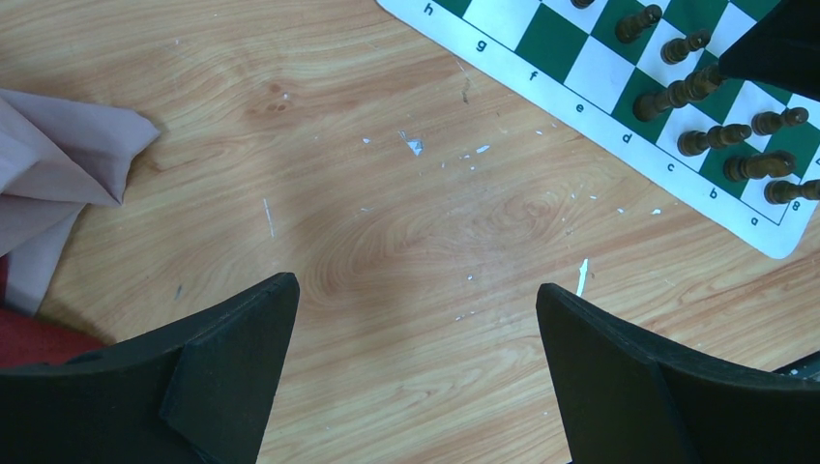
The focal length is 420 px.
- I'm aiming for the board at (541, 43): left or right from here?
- right
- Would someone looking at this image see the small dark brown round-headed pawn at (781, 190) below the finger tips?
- no
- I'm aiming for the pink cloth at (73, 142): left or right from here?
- left
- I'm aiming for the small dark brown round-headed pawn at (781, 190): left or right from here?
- right
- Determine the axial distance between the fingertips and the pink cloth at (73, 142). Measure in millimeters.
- 81mm
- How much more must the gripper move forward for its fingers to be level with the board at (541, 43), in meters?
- 0.176m
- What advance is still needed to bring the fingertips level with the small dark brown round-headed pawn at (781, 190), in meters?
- 0.126m
